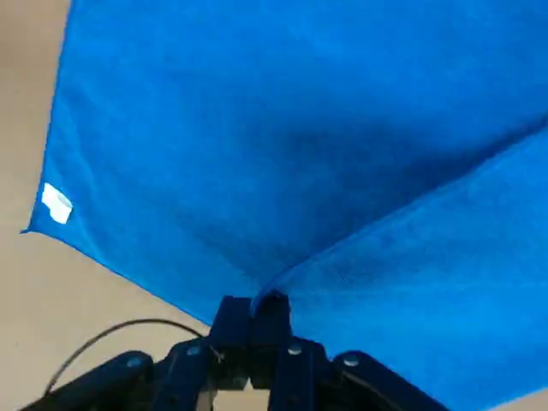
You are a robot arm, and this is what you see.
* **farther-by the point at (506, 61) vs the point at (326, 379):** 9.2 cm
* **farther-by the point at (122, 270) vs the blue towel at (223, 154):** 7.3 cm
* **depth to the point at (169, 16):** 21.6 cm
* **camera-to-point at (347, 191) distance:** 24.0 cm
